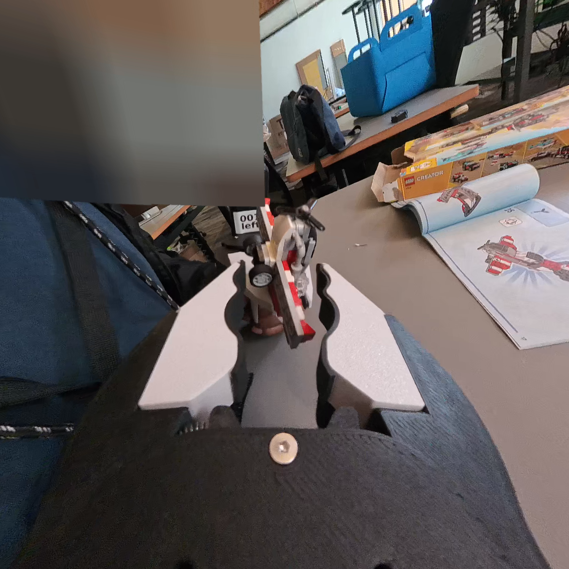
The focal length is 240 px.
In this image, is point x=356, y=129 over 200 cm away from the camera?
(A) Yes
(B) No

B

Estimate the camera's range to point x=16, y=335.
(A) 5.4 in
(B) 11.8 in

A

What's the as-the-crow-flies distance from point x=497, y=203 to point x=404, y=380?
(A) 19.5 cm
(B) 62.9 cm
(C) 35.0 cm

C

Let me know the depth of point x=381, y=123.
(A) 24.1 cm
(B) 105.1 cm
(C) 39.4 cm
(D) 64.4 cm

B

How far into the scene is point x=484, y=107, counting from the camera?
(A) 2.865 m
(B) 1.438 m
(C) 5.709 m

A

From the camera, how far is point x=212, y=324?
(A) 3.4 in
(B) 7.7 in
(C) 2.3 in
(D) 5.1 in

A

